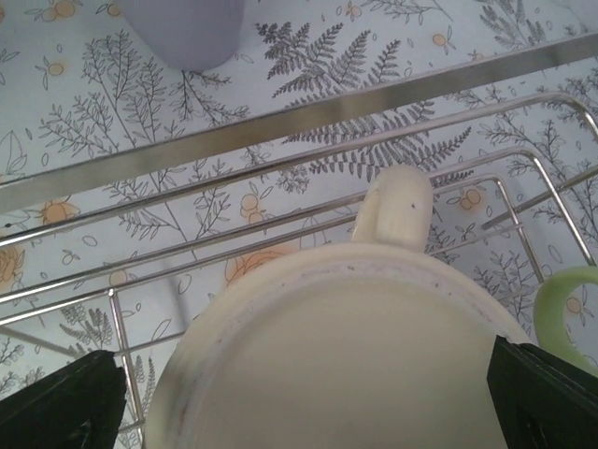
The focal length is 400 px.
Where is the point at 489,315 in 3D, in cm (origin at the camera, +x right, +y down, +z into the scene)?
(4.7, 2.2, 9.7)

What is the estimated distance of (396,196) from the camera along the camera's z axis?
0.377 ft

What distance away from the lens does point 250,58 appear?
0.799ft

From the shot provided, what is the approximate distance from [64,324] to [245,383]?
0.15 metres

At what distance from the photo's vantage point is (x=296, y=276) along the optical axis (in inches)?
3.72

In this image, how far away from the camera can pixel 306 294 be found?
9.4cm

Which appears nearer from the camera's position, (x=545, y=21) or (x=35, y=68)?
(x=35, y=68)

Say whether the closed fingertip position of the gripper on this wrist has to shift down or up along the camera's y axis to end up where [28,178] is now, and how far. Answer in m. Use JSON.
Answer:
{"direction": "up", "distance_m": 0.047}

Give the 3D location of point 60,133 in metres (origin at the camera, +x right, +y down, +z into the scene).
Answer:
(-0.133, -0.051, 0.226)

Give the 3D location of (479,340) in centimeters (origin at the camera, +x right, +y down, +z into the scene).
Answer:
(4.4, 2.8, 9.7)

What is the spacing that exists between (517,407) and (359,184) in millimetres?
151

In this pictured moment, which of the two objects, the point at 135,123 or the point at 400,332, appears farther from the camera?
the point at 135,123

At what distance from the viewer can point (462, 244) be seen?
21.7cm

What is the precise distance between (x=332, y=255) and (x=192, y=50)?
0.556 feet

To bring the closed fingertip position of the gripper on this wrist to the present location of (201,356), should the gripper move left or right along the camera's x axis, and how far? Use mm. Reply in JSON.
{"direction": "left", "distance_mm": 26}

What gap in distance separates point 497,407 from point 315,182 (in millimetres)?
152

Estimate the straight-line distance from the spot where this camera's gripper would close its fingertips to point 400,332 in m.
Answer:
0.02

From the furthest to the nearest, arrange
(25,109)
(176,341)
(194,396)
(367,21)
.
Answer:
(367,21)
(25,109)
(176,341)
(194,396)

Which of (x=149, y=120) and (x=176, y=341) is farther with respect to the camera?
(x=149, y=120)

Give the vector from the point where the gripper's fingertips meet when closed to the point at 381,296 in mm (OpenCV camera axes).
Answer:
(16, -17, 1)

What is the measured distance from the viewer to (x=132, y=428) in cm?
18.8

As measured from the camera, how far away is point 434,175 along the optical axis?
8.80 inches

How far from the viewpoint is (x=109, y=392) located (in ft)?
0.30

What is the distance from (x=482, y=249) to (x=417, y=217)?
12.5 centimetres

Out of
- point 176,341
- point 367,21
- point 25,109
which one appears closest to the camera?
point 176,341

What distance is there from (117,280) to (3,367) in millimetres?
65

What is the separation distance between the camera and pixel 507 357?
0.289 feet
